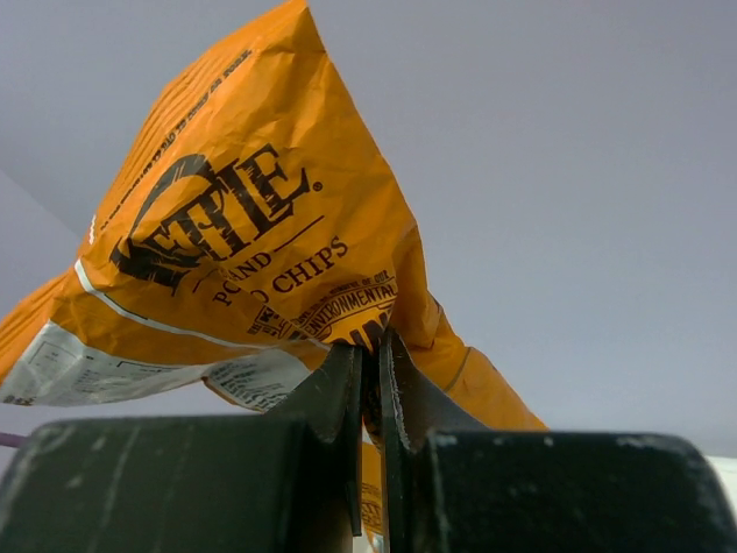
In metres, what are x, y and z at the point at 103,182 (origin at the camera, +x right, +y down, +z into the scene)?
(-0.348, -0.124, 0.603)

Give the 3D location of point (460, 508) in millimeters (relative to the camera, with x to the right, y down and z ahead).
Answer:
(6, 15, 30)

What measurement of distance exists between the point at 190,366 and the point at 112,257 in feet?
0.147

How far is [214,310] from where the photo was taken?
0.411 ft

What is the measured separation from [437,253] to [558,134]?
153 mm

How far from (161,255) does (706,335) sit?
0.432 meters

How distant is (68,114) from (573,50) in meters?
0.539

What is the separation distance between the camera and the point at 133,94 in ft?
1.570

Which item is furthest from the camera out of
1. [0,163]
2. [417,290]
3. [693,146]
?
[0,163]

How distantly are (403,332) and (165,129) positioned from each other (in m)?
0.082

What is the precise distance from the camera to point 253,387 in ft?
0.579

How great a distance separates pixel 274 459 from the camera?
3.3 centimetres

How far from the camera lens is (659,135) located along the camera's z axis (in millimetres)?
286

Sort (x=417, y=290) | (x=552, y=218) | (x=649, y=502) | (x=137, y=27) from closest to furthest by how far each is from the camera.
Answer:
(x=649, y=502) < (x=417, y=290) < (x=552, y=218) < (x=137, y=27)

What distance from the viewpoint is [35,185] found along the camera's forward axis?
65.3 cm

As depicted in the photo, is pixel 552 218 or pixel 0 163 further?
pixel 0 163

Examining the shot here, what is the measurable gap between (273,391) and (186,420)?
0.150 meters

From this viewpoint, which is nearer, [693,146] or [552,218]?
[693,146]

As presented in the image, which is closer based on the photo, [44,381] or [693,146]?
[44,381]

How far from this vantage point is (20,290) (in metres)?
0.634

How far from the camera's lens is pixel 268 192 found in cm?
10.1

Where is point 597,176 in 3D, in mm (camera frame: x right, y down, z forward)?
(161, -70, 318)

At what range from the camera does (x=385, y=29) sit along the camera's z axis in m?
0.302
